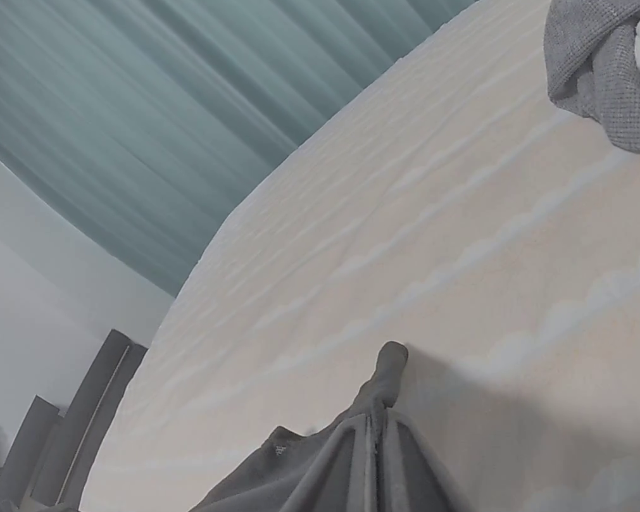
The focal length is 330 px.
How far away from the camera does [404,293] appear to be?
0.23 metres

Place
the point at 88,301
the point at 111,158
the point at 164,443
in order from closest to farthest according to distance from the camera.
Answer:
the point at 164,443
the point at 111,158
the point at 88,301

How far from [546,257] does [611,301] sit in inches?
1.86

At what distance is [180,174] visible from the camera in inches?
68.06

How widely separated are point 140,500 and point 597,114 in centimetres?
65.8

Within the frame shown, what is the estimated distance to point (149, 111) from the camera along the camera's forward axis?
1.49 meters

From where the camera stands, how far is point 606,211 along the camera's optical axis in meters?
0.14

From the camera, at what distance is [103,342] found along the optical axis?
2.06m

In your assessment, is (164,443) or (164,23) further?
(164,23)

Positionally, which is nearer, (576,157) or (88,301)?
(576,157)

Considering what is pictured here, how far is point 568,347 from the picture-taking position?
0.388ft

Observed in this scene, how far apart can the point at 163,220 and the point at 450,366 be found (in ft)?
6.96

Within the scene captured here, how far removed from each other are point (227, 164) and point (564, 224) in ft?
5.42

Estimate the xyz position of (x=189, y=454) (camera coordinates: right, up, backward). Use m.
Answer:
(-0.158, -0.230, -0.344)

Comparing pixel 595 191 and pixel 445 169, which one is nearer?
pixel 595 191

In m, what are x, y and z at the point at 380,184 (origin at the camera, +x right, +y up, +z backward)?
(0.073, 0.087, -0.387)

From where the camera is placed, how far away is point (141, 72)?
1354 mm

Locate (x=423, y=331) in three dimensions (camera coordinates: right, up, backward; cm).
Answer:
(6.4, -4.8, -19.6)

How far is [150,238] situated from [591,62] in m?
2.37

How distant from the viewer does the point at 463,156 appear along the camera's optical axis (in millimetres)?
281

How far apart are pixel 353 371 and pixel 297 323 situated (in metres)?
0.12

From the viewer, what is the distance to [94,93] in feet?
4.74

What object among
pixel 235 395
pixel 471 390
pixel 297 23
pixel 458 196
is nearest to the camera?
pixel 471 390
